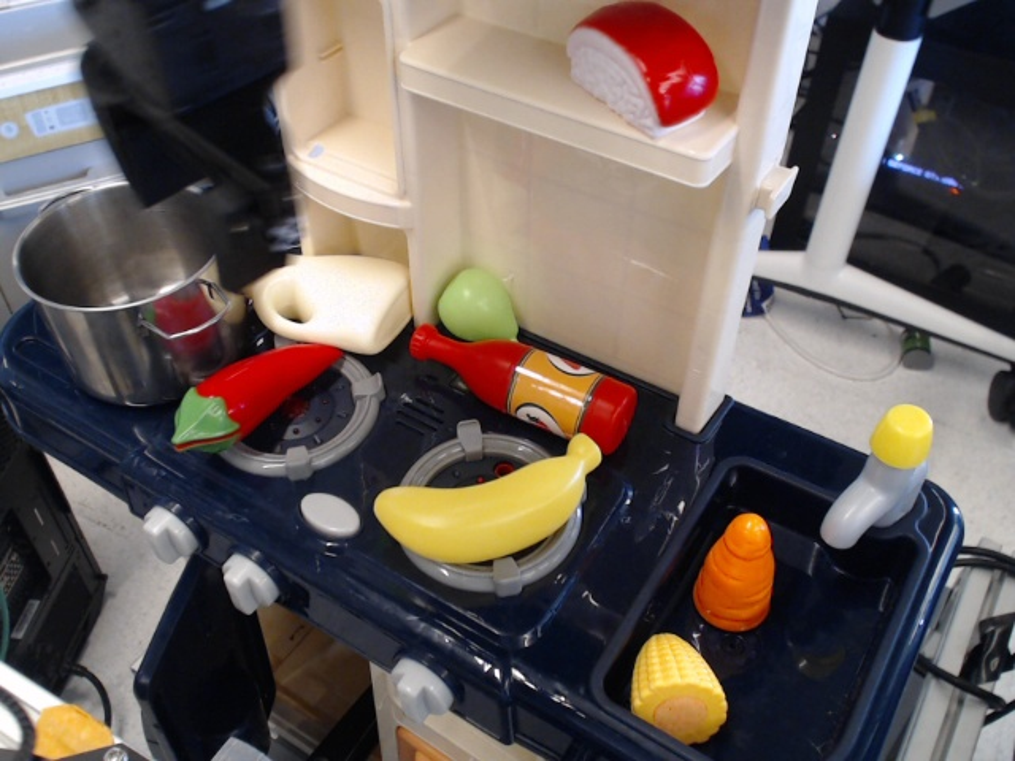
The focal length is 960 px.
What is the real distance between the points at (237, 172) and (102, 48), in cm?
6.9
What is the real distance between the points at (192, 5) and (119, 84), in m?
0.04
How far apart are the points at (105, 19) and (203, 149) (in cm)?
4.3
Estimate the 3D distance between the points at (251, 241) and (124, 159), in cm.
5.6
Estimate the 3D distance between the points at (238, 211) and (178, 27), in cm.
5.4
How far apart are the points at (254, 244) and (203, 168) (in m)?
0.03
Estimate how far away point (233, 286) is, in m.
0.32
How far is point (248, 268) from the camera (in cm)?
32.8
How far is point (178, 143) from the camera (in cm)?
30.5
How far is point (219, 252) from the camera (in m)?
0.31
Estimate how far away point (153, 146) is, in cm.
33.6
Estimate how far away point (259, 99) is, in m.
0.29
